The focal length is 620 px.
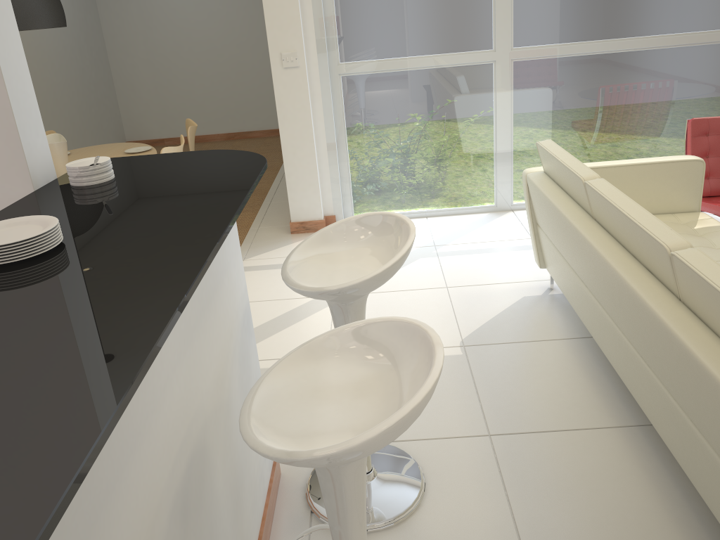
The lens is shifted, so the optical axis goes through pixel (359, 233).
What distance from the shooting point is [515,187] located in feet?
16.5

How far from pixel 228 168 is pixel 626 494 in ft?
5.83

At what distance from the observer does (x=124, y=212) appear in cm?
168

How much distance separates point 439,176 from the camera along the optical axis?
499cm

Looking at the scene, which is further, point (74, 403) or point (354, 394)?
point (354, 394)

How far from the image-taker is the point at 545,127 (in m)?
4.85

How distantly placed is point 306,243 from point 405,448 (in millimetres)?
972

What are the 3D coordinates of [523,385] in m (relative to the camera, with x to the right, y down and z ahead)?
(0.74, 0.69, 2.83)

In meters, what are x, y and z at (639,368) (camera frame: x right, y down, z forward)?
(1.00, 0.48, 2.22)

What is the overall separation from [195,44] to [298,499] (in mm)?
7469

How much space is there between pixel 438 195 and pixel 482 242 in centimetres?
72

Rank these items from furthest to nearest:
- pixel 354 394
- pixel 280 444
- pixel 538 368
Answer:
pixel 538 368 → pixel 354 394 → pixel 280 444

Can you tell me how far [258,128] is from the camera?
893cm

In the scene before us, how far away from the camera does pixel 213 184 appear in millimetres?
1883

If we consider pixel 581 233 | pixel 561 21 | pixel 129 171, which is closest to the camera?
pixel 129 171

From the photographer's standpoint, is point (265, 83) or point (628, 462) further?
point (265, 83)

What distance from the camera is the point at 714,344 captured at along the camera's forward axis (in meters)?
1.68

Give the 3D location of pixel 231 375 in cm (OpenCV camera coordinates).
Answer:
(-38, 42, 184)

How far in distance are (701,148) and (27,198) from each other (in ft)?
12.6

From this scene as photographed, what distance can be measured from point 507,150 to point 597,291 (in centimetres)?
254

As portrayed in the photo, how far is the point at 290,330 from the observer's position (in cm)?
350

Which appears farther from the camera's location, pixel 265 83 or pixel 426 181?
pixel 265 83

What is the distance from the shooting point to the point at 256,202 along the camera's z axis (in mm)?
5934
